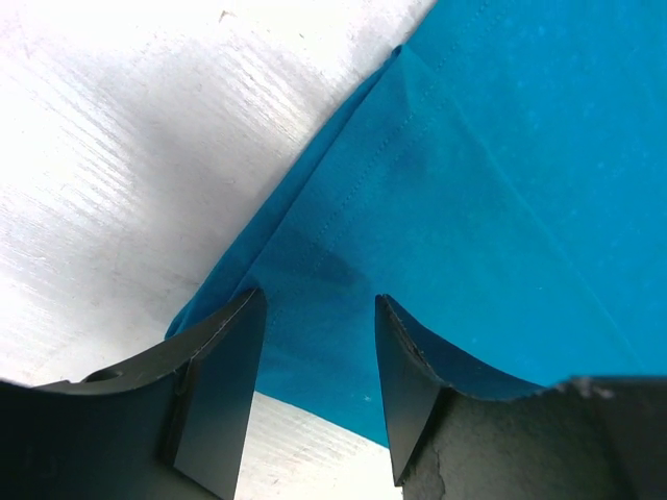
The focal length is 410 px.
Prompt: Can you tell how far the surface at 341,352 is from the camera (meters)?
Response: 0.175 m.

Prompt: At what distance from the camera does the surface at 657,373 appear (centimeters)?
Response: 25.9 cm.

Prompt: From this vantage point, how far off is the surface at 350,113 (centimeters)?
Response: 13.6 cm.

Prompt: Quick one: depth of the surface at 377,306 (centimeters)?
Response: 13.6 cm.

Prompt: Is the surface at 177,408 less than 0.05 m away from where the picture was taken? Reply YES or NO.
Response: NO.

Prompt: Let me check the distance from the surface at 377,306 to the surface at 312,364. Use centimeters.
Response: 5.2 cm.

